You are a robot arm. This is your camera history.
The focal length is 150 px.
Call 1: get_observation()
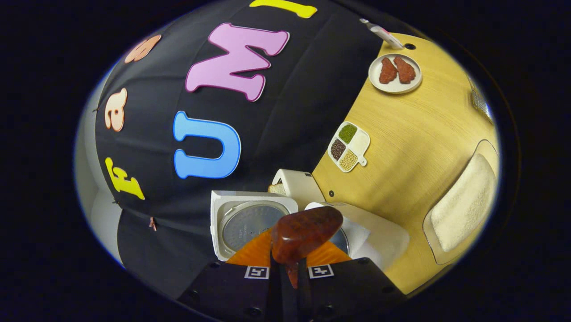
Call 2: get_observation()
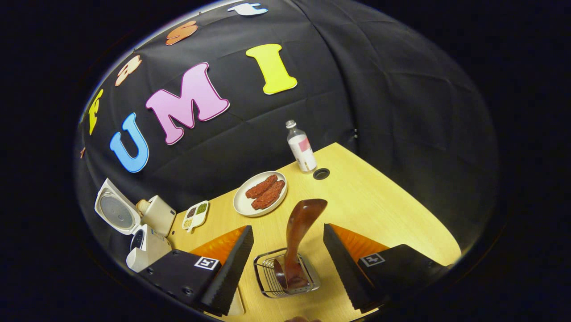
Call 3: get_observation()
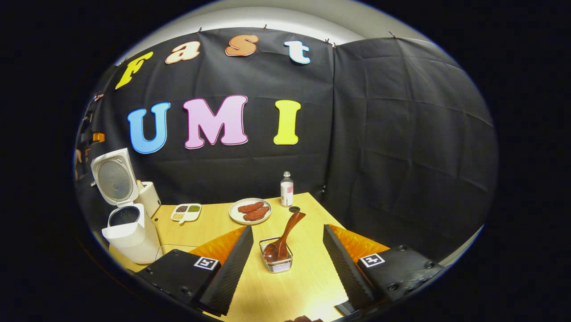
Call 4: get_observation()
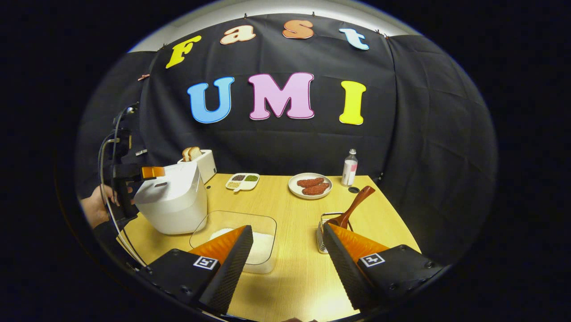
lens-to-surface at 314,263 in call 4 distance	0.279 metres
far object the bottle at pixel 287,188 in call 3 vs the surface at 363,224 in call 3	the surface at 363,224 in call 3
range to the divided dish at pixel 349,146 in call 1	0.452 metres
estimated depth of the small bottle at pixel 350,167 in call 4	0.601 metres
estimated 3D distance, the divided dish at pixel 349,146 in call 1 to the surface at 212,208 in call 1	0.454 metres
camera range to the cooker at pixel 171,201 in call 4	0.278 metres
